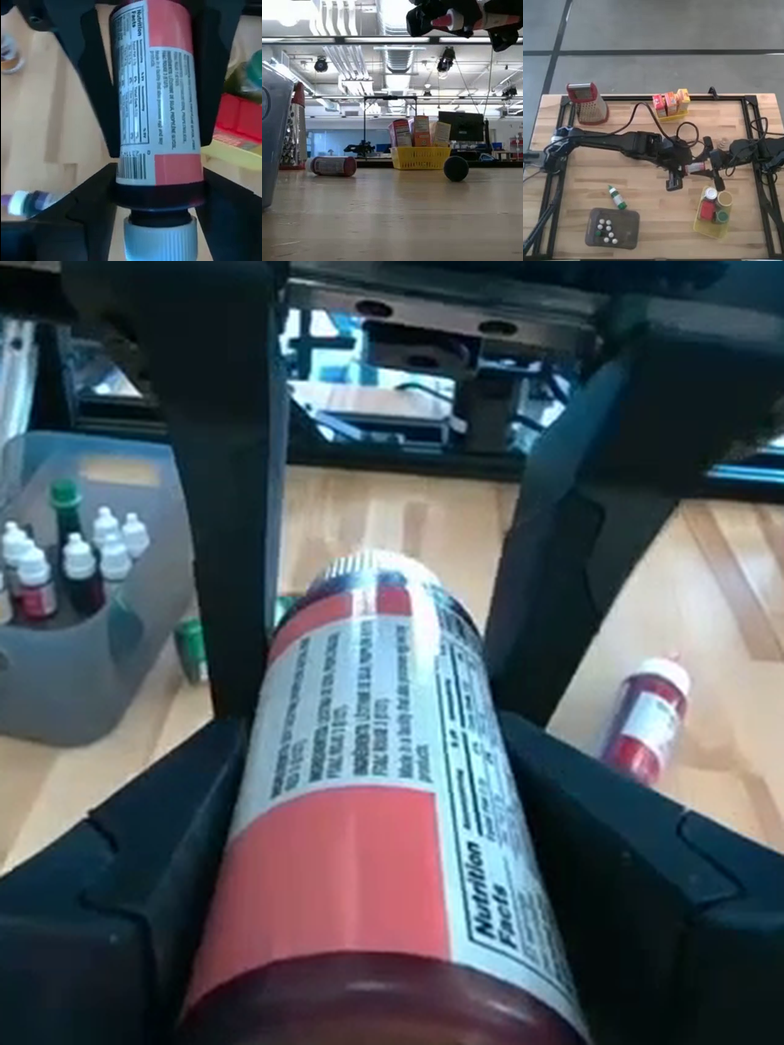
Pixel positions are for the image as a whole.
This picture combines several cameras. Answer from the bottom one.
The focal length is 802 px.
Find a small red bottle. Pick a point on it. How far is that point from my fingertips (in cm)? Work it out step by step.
Where the fingertips would meet: at (378, 755), depth ≈ 10.9 cm
Small red bottle: at (645, 715), depth ≈ 38.3 cm
Forward = object depth − fingertip depth = 38.3 − 10.9 = 27.4 cm
Right of the fingertips ≈ 15.5 cm
Down from the fingertips ≈ 2.8 cm
Total distance = √(forward² + right² + down²) = √(27.4² + 15.5² + 2.8²) = 31.6 cm
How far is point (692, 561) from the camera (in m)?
0.558
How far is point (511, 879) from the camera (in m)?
0.068
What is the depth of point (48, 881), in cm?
6.3
